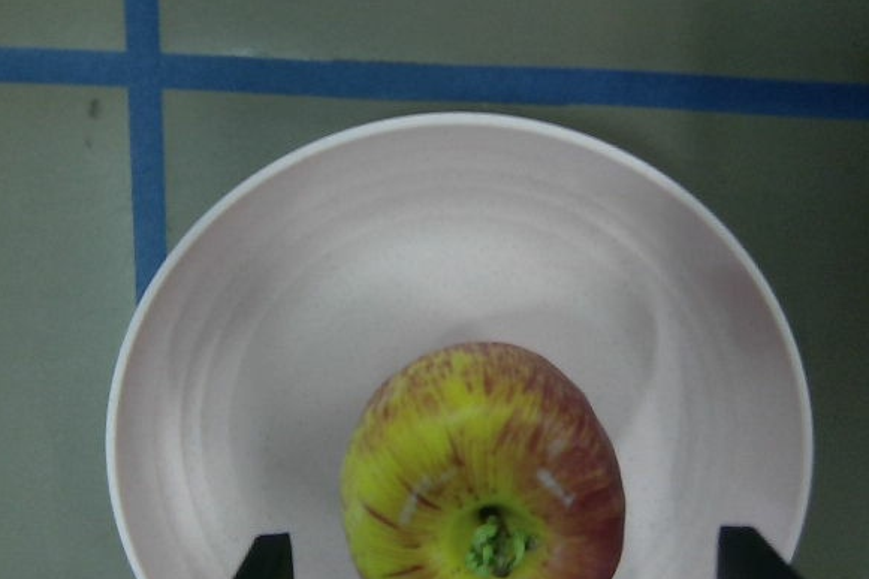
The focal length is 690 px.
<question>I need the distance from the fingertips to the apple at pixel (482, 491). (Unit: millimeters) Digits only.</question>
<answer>21</answer>
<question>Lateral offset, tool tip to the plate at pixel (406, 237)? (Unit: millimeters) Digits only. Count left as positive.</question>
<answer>24</answer>
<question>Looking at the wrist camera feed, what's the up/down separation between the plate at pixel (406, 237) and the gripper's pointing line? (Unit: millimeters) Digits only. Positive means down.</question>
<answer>-71</answer>
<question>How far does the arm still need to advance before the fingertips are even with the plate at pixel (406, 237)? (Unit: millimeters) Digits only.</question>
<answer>49</answer>
